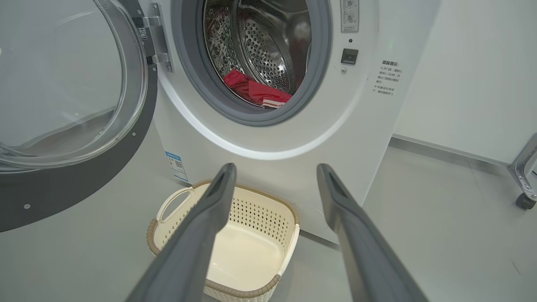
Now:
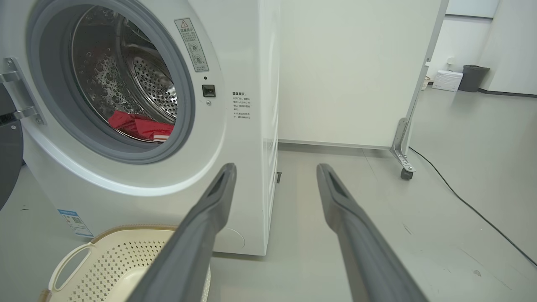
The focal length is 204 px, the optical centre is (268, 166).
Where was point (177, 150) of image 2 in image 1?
[290, 117]
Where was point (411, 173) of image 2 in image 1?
[532, 203]
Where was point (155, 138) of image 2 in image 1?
[264, 102]
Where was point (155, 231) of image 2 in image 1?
[244, 191]
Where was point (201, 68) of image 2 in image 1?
[349, 29]
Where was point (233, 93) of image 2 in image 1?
[383, 62]
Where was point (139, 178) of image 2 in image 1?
[243, 138]
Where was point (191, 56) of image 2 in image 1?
[343, 13]
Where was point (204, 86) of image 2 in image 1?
[345, 50]
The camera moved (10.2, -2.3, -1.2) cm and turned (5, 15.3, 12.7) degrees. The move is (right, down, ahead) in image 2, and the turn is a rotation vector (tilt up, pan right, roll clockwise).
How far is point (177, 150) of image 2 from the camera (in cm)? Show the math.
Same point in image 1: (290, 117)
Lens distortion: small
Without the rotation = (290, 117) rotated by (-5, -15.3, -12.7) degrees = (226, 137)
Disparity in x = 226 − 177 = 49 px
Pixels from centre = 226 − 268 = -42 px
Depth = (focal length × move right − pixels from centre × move ahead) ÷ disparity = (204 × 10.2 − (-42) × (-1.2)) ÷ 49 = (2080.8 − 50.4) ÷ 49 = 2030.4 ÷ 49 = 41.4 cm
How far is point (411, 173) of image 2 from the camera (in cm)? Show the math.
Same point in image 1: (532, 203)
Lens distortion: too large to triangulate
Depth ≈ 86.1 cm
